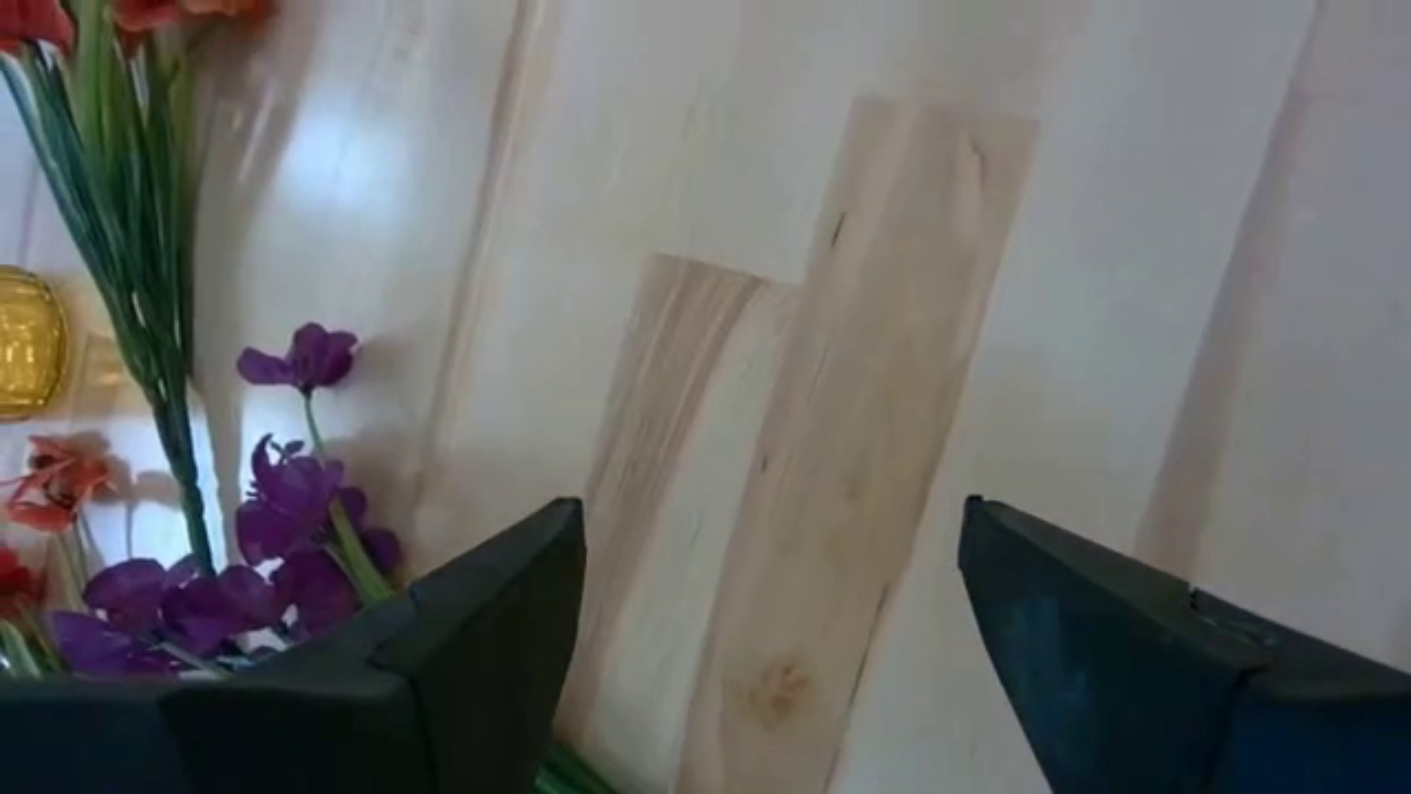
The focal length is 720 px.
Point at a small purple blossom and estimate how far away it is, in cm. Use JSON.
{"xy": [316, 365], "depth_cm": 21.2}
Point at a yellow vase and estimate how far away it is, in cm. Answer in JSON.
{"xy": [31, 309], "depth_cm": 26.7}
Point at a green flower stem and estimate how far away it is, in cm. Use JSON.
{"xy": [349, 541], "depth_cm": 20.2}
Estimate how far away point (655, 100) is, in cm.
19.2
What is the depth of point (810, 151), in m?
0.178
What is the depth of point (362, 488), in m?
0.225
